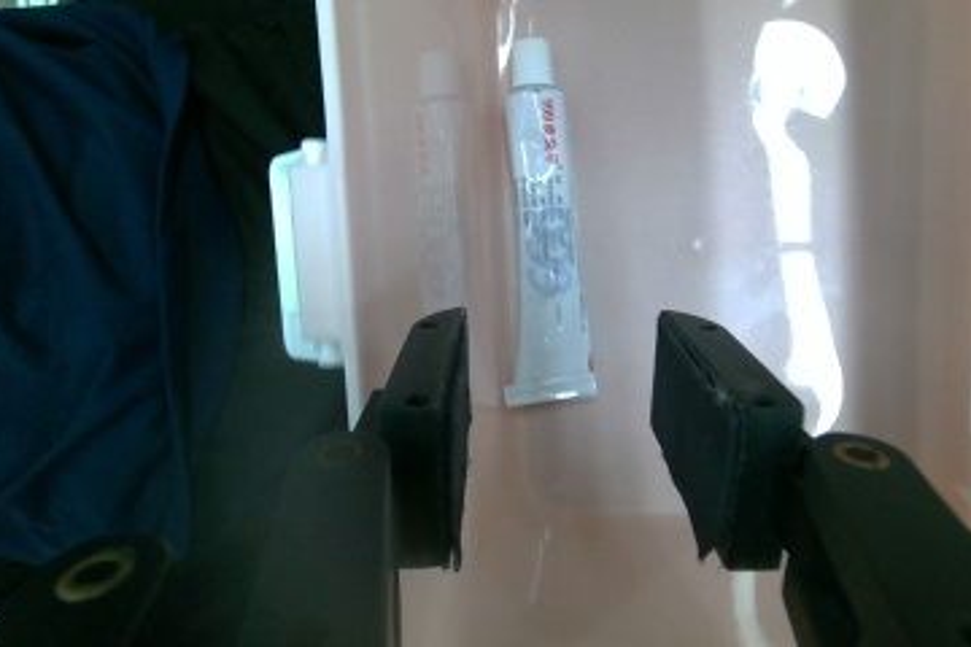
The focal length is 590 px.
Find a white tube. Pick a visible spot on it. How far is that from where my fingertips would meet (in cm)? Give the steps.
Where the fingertips would meet: at (557, 357), depth ≈ 11.2 cm
White tube: at (554, 378), depth ≈ 22.2 cm
Forward = object depth - fingertip depth = 22.2 - 11.2 = 11.0 cm
Right of the fingertips ≈ 0.7 cm
Down from the fingertips ≈ 1.5 cm
Straight-line distance = √(forward² + right² + down²) = √(11.0² + 0.7² + 1.5²) = 11.1 cm
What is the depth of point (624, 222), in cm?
21.8
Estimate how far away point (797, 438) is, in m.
0.073
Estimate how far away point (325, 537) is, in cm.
5.5
